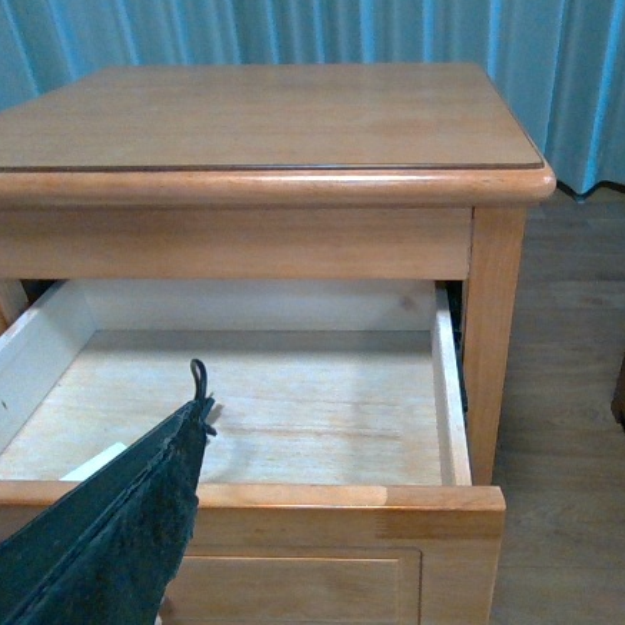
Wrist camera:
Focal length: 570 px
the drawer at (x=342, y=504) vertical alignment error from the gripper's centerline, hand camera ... down by 14.3 cm
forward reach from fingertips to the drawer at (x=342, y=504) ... 9.7 cm
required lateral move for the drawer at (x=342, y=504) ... left
